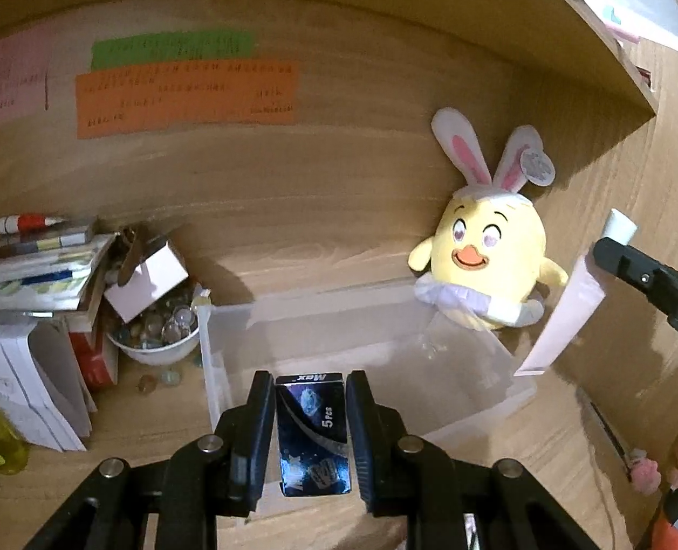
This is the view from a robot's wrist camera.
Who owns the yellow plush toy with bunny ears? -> I can't tell from the photo who owns the plush toy.
Give me the depth of the point at <280, 208>. -> 34.8 centimetres.
Which one is more distant from the lens: the point at <118, 104> or the wood worktop at pixel <312, 252>? -> The wood worktop at pixel <312, 252>.
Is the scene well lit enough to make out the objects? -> Yes, it's well lit
What's the camera's distance to the small dark box at pixel <313, 435>? -> 10.6 centimetres.
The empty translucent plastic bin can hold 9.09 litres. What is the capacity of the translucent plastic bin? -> 9.09 litres
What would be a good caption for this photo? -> Gripper holding a small box over a plastic bin
From the camera, how far is the point at <275, 540>? -> 17.6 centimetres.
